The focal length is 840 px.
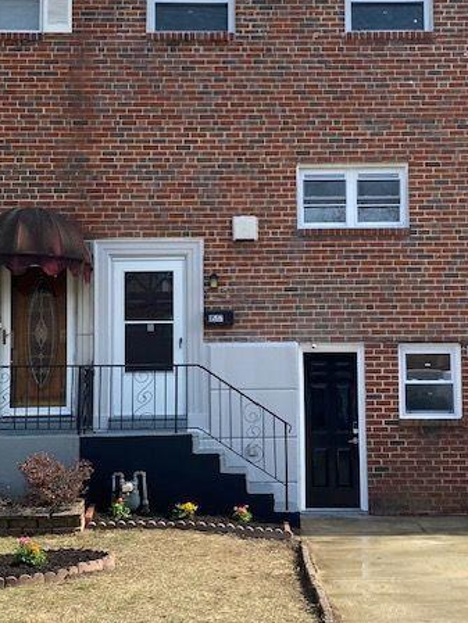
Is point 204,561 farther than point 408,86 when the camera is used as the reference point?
No

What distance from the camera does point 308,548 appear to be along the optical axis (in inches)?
332

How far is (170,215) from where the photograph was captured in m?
11.0

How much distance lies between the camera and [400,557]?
7.99 meters

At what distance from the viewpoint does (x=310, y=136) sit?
441 inches

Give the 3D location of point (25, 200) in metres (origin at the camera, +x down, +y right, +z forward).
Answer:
(-1.44, -2.70, 11.00)

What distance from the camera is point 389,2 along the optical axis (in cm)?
1163

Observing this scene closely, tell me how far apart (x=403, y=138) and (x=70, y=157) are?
4414 mm

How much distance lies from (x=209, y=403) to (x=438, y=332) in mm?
3096

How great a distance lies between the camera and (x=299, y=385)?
1074 centimetres

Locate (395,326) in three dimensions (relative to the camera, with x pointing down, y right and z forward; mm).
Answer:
(198, 2087, 10853)

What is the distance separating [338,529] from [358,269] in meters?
3.35

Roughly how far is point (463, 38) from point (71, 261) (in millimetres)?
6038

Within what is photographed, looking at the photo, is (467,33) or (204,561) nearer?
(204,561)

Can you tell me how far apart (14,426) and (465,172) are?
668 centimetres

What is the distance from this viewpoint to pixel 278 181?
11.1 meters

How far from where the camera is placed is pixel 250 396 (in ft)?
35.0

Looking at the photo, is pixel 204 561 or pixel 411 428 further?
pixel 411 428

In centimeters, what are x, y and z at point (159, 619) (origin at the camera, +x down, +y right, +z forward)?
(209, -51, 570)

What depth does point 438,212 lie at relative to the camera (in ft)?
36.2

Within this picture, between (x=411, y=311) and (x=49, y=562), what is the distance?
5.84m
